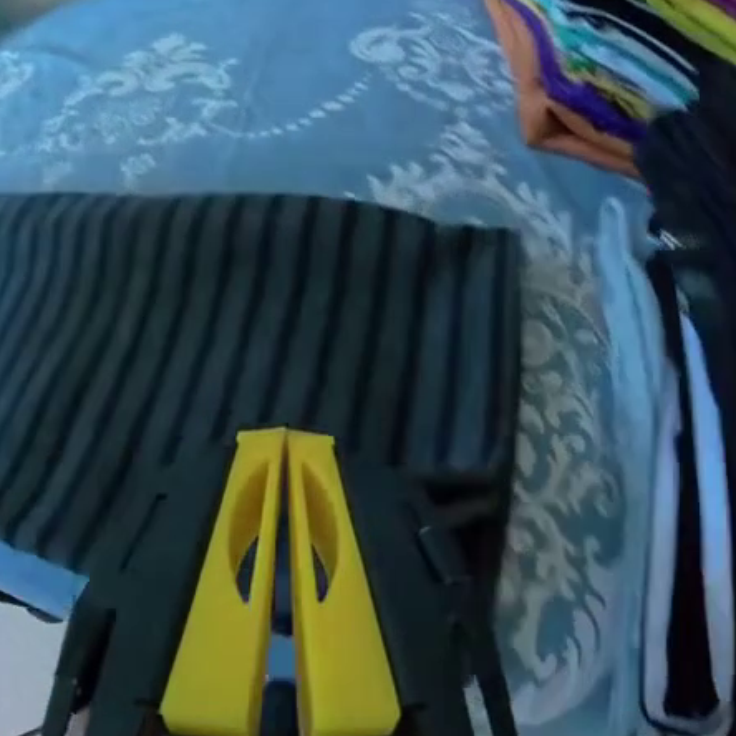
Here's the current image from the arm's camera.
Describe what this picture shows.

A gripper with yellow fingers is over a dark striped cloth lying on a blue patterned bed, with stacks of folded fabric along the right side.

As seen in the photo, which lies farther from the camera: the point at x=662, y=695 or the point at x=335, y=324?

the point at x=335, y=324

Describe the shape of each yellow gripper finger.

Long and tapered, with a curved cutout

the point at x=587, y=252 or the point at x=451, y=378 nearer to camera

the point at x=451, y=378

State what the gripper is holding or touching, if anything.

The gripper's fingers are closed together with nothing visibly held between them, and it is unclear whether they touch the striped cloth.

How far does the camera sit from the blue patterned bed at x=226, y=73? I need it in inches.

roughly 22.3in

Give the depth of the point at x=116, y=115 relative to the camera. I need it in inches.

roughly 21.2in

